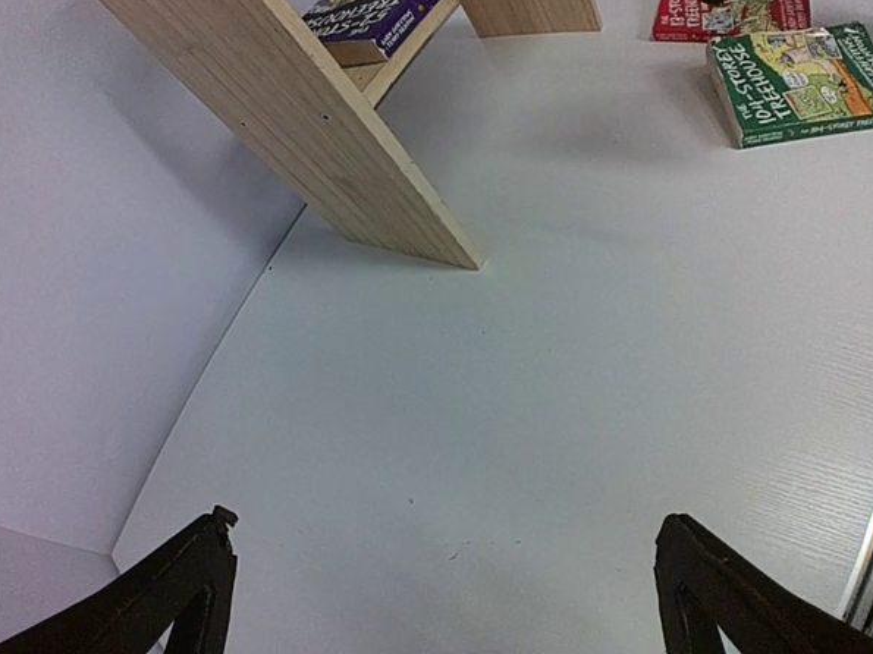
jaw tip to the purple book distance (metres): 0.375
